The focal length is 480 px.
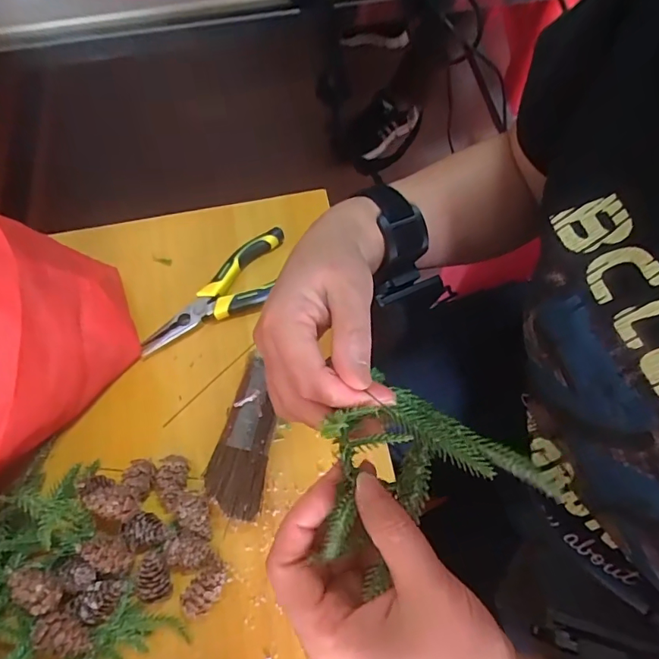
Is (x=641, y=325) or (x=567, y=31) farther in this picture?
(x=567, y=31)

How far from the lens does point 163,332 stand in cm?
41.0

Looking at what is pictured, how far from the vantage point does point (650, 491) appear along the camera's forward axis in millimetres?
197

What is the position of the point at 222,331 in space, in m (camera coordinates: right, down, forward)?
(-0.092, 0.002, 0.417)

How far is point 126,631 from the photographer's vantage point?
1.015ft

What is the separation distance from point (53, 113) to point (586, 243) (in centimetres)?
67.3

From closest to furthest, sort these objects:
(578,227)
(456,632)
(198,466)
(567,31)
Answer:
(456,632) → (578,227) → (567,31) → (198,466)

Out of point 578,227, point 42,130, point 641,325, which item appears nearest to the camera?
point 641,325

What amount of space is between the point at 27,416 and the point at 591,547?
383 millimetres

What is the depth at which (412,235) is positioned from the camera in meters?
0.312

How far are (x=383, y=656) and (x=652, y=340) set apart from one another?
6.64 inches

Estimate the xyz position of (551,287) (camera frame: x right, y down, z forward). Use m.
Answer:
(0.112, -0.021, 0.239)

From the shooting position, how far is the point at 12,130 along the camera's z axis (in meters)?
0.644

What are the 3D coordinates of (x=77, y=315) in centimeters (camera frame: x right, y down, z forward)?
(-18.8, -1.0, 36.4)

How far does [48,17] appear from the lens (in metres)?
0.530

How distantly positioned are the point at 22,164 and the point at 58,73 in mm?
197

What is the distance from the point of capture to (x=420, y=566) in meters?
0.185

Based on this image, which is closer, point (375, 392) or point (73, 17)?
point (375, 392)

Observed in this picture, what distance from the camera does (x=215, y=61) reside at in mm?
631

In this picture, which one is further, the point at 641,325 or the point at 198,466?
the point at 198,466

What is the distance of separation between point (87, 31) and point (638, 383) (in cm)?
61.7

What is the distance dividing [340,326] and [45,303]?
0.235m

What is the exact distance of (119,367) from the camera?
392 millimetres
